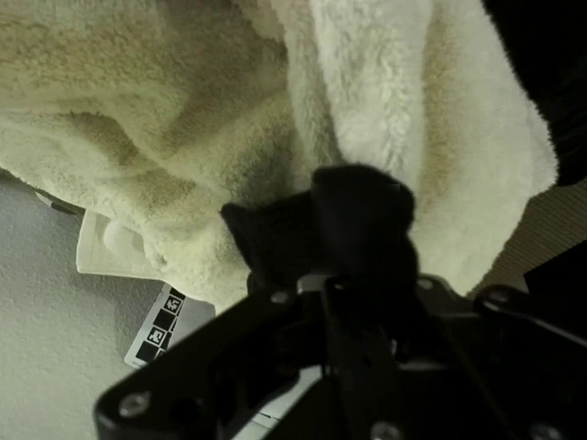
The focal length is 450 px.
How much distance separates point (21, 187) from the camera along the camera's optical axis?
549 millimetres

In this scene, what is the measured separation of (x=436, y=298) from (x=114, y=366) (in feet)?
1.469

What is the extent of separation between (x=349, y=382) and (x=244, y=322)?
3.5cm

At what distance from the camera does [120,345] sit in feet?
1.619

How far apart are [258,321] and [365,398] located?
39 millimetres

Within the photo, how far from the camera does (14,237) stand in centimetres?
51.1

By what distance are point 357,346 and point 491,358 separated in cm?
2.7

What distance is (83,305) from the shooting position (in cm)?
50.2

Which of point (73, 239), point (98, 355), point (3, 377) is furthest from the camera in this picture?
point (73, 239)

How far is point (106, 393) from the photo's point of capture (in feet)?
0.279

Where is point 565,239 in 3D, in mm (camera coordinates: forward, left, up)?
(524, -310, -22)

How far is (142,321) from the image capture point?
0.516m

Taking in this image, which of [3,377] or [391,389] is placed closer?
[391,389]

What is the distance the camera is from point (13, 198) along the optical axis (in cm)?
53.6

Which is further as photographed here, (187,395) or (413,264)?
(413,264)

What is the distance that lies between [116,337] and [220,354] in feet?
1.481

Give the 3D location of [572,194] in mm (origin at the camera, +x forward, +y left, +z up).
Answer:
(479, -290, 26)

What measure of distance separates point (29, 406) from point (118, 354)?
93mm

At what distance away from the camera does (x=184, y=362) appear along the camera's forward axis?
9.4 cm

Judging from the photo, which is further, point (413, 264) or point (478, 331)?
point (413, 264)

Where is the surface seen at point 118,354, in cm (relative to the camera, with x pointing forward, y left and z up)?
(48.8, 19.4, -14.8)

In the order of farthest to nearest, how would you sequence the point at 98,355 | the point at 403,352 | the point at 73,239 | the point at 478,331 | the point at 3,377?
the point at 73,239
the point at 98,355
the point at 3,377
the point at 403,352
the point at 478,331

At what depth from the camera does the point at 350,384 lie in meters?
0.082
